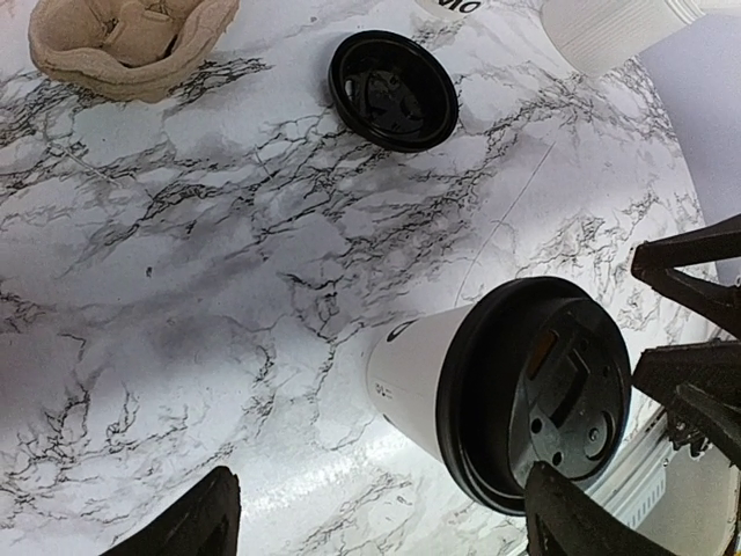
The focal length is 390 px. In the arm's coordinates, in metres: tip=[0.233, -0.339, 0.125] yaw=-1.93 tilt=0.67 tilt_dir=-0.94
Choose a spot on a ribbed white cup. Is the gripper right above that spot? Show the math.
Ribbed white cup: pixel (598, 34)
Spot straight below the gripper: (295, 410)
Offset right in the image ≈ 0.267 m
Offset up in the image ≈ 0.320 m
Image right, in the arm's axes = (cos(yaw), sin(yaw)) = (cos(-1.93), sin(-1.93)) = (-0.352, -0.936)
Image up, in the arm's axes = (-sin(yaw), cos(yaw)) = (0.936, -0.352)
Move = offset right · image right + offset up · image up = 0.267 · (-0.352, -0.936) + 0.320 · (0.936, -0.352) = (0.206, -0.363) m
Goal = tip + move = (0.233, -0.339) + (0.206, -0.363) = (0.439, -0.702) m
Distance to move = √(0.206² + (-0.363)²) = 0.417 m
Lined up (within 0.02 m)? 0.417 ≥ 0.02, so no
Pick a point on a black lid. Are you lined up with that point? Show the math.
Black lid: pixel (395, 97)
Spot straight below the gripper: (295, 410)
Offset right in the image ≈ 0.061 m
Offset up in the image ≈ 0.195 m
Image right, in the arm's axes = (cos(yaw), sin(yaw)) = (cos(-1.93), sin(-1.93)) = (-0.352, -0.936)
Image up, in the arm's axes = (-sin(yaw), cos(yaw)) = (0.936, -0.352)
Move = offset right · image right + offset up · image up = 0.061 · (-0.352, -0.936) + 0.195 · (0.936, -0.352) = (0.161, -0.126) m
Goal = tip + move = (0.233, -0.339) + (0.161, -0.126) = (0.394, -0.465) m
Distance to move = √(0.161² + (-0.126)²) = 0.204 m
Lined up (within 0.02 m)? 0.204 ≥ 0.02, so no
